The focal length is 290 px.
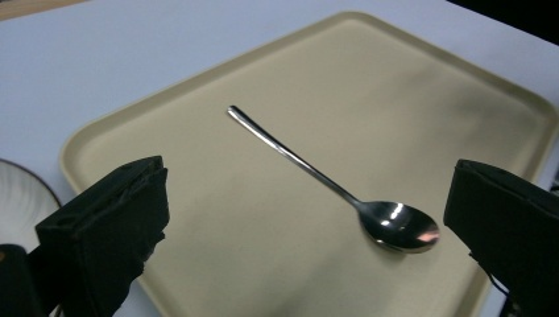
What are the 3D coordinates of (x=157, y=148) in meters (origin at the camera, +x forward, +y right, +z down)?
(0.217, -0.093, -0.008)

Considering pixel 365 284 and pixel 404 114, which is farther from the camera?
pixel 404 114

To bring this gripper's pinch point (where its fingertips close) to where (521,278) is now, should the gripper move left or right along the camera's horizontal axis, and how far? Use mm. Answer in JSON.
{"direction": "right", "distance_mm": 45}

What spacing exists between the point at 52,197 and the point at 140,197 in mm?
133

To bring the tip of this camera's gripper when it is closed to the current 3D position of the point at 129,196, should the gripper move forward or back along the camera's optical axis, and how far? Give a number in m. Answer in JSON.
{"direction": "back", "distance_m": 0.046}

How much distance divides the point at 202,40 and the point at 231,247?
24.5 centimetres

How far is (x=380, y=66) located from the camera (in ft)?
1.052

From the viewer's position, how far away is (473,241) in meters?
0.075

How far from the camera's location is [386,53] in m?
0.340

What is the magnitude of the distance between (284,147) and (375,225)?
3.54 inches

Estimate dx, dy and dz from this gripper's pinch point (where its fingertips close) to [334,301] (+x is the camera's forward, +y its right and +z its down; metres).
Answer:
(0.049, 0.021, 0.074)

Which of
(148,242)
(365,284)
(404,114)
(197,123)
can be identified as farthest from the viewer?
(404,114)

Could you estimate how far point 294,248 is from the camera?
17.9 cm

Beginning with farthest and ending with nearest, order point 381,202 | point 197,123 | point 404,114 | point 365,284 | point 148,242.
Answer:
point 404,114
point 197,123
point 381,202
point 365,284
point 148,242

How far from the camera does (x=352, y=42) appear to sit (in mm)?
346

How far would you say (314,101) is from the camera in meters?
0.271

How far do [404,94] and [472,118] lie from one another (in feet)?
0.224

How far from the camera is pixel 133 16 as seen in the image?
0.340 meters

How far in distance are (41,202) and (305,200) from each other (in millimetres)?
159

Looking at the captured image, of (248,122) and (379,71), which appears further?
(379,71)

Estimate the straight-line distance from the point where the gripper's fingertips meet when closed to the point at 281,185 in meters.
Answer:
0.096

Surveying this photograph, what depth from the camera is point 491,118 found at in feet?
0.922

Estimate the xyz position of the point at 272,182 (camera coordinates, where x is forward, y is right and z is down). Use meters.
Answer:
(0.209, -0.005, 0.017)

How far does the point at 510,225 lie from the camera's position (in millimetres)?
66

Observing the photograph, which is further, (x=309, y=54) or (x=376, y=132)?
(x=309, y=54)

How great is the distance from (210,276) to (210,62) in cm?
21.5

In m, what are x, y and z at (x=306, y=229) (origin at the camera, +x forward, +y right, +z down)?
(0.189, 0.018, 0.046)
